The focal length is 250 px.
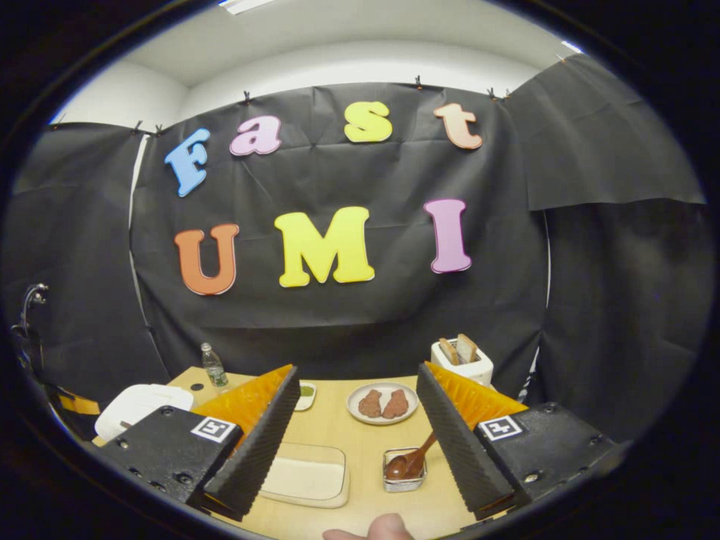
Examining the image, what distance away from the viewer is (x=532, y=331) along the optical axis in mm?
828

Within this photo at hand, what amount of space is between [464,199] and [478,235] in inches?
6.79

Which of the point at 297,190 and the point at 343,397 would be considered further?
the point at 297,190

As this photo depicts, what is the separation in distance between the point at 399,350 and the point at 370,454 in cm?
52.0

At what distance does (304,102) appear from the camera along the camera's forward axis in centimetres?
81.6

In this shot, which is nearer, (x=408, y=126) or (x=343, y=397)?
(x=343, y=397)

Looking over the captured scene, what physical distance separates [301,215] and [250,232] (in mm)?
213

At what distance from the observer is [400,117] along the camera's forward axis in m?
0.838

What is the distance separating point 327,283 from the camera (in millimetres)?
871

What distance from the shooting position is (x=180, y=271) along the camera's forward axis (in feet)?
2.611

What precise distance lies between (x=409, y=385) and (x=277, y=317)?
1.795 feet

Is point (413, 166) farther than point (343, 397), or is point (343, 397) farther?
point (413, 166)

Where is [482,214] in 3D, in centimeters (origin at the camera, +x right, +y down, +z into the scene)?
(48.8, -25.4, 84.4)

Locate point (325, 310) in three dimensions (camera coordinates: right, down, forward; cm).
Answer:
(-12.8, 16.8, 87.0)

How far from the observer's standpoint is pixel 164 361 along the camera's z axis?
31.47 inches

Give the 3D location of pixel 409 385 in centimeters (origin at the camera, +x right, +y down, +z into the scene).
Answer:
(16.1, 41.2, 66.9)

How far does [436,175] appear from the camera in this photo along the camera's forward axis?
852 millimetres

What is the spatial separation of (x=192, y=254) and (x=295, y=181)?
53.7 centimetres

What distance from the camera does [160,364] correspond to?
0.774m

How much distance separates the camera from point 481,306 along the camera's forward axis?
0.862m

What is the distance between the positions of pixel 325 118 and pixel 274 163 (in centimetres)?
31.9
